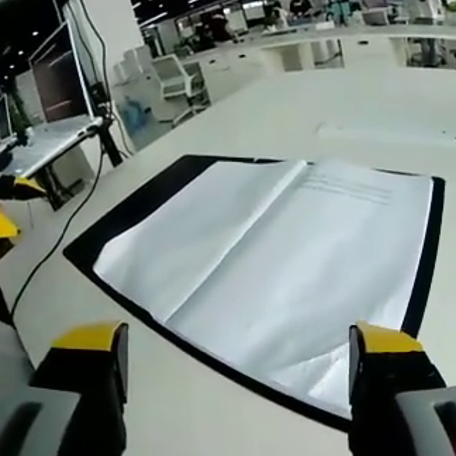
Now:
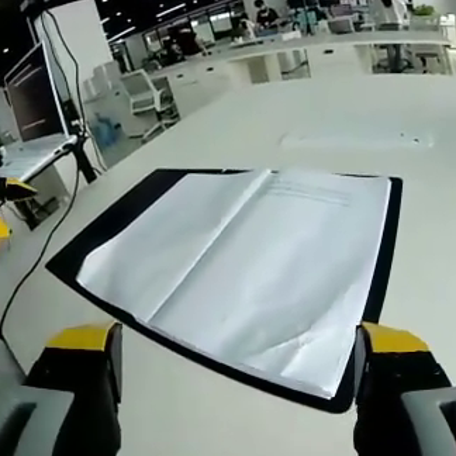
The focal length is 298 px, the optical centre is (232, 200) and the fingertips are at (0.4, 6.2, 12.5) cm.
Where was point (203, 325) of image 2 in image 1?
[226, 331]
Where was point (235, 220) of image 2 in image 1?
[267, 213]
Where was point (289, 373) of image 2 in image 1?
[318, 392]
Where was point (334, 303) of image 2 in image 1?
[374, 312]
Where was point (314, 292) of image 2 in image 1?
[353, 297]
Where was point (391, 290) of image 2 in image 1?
[433, 299]
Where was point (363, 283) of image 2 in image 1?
[404, 290]
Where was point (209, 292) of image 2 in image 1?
[234, 292]
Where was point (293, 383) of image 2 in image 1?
[322, 404]
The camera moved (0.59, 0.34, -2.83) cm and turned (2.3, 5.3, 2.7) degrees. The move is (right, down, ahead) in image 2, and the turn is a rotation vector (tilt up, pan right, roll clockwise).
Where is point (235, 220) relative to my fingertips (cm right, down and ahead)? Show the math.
Match in image 1: (267, 213)
Lens distortion: small
Corrected for the turn = (267, 213) rotated by (-2.3, -5.3, -2.7) degrees = (240, 224)
Shift in x = 240 - 235 = 5 px, too small to triangulate
Depth by eye ~ 37.8 cm
Right of the camera = (x - centre x) * depth / focal length = (235 - 232) * 37.8 / 298 = 0.4 cm
Down from the camera = (y - centre y) * depth / focal length = (220 - 200) * 37.8 / 298 = 2.5 cm
From the fingertips = (right, down, depth) - fingertips = (0.4, 2.5, 37.8) - (0.4, 6.2, 12.5) = (0.0, -3.7, 25.3) cm
Is that point where the fingertips would close? no
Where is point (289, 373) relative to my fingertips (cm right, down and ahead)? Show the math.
Match in image 1: (318, 392)
Lens distortion: too large to triangulate
Depth by eye ~ 18.9 cm
Right of the camera ~ 4.2 cm
Down from the camera ~ 12.7 cm
From the fingertips = (right, down, depth) - fingertips = (4.2, 12.7, 18.9) - (0.4, 6.2, 12.5) = (3.8, 6.5, 6.4) cm
Is that point where the fingertips would close? no
